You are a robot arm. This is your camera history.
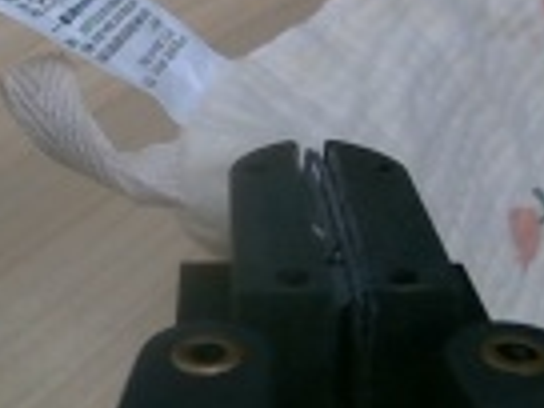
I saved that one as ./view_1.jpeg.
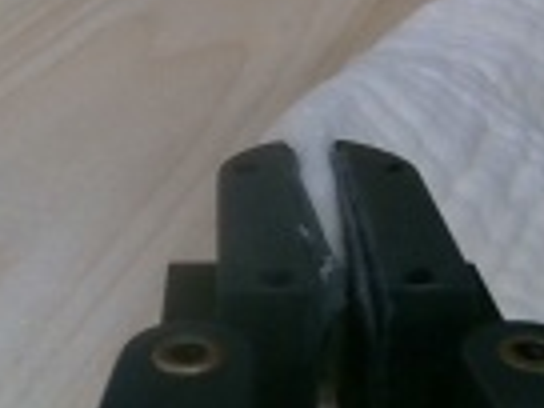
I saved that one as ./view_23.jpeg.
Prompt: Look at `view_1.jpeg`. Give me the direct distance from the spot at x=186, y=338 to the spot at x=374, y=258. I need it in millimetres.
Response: 21

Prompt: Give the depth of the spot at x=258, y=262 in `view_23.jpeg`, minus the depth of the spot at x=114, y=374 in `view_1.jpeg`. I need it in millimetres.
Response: -105

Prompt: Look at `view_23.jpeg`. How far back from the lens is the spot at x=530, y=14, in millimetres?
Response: 235

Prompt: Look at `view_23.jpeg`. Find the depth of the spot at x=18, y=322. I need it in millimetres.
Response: 161

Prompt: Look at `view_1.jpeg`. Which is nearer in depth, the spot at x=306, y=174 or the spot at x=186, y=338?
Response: spot at x=186, y=338

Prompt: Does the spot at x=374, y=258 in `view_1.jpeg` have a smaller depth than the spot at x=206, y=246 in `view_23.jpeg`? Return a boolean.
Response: True

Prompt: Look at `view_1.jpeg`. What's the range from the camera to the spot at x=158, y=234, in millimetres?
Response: 215

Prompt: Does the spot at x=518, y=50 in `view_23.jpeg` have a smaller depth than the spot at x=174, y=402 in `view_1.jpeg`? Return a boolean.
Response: False

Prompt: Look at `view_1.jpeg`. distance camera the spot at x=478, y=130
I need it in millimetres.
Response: 202

